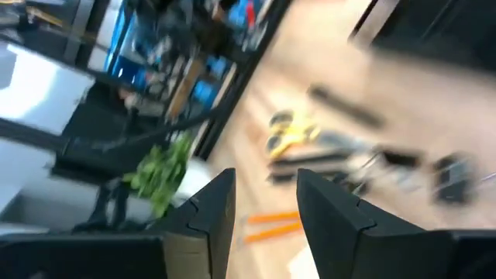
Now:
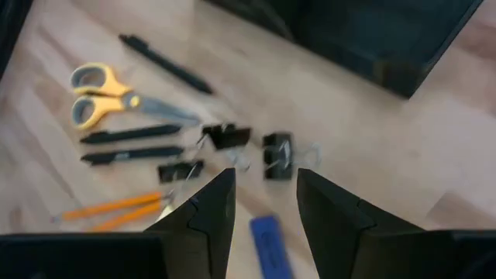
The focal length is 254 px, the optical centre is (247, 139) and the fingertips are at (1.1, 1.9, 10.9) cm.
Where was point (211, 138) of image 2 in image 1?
[379, 163]
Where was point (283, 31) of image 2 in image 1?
[465, 60]
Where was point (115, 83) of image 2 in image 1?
[298, 123]
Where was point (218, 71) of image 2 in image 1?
[391, 109]
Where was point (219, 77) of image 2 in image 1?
[393, 113]
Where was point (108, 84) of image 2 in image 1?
[294, 124]
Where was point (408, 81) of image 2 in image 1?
out of view
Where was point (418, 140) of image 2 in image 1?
out of view
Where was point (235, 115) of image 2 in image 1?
[407, 143]
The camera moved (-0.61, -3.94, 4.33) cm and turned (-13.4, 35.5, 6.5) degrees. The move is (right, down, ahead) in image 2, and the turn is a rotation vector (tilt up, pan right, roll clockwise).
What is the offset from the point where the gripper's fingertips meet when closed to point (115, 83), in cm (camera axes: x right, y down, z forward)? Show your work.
Match in image 1: (298, 123)
Lens distortion: small
Corrected for the turn = (298, 123) rotated by (13.4, -35.5, -6.5) degrees = (125, 59)
Parallax in y = 59 − 83 = -24 px
Pixels from centre = 59 − 139 = -80 px
Depth = (focal length × move down − pixels from centre × move ahead) ÷ parallax = (254 × (-3.94) − (-80) × 4.33) ÷ (-24) = (-1000.76 − (-346.4)) ÷ (-24) = -654.36 ÷ (-24) = 27.3 cm
Right of the camera ≈ -14.4 cm
Down from the camera ≈ -6.0 cm
From the fingertips = (right, down, depth) − fingertips = (-14.4, -6.0, 27.3) − (1.1, 1.9, 10.9) = (-15.5, -7.9, 16.4) cm
Is that point where the fingertips would close? no
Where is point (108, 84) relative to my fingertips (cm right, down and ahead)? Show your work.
Match in image 1: (294, 124)
Lens distortion: small
Corrected for the turn = (294, 124) rotated by (13.4, -35.5, -6.5) degrees = (120, 60)
Parallax in y = 60 − 84 = -24 px
Pixels from centre = 60 − 139 = -79 px
Depth = (focal length × move down − pixels from centre × move ahead) ÷ parallax = (254 × (-3.94) − (-79) × 4.33) ÷ (-24) = (-1000.76 − (-342.07)) ÷ (-24) = -658.69 ÷ (-24) = 27.4 cm
Right of the camera = (x − centre x) × depth ÷ focal length = (108 − 247) × 27.4 ÷ 254 = -15.0 cm
Down from the camera = (y − centre y) × depth ÷ focal length = (84 − 139) × 27.4 ÷ 254 = -5.9 cm
From the fingertips = (right, down, depth) − fingertips = (-15.0, -5.9, 27.4) − (1.1, 1.9, 10.9) = (-16.1, -7.8, 16.5) cm
Is that point where the fingertips would close? no
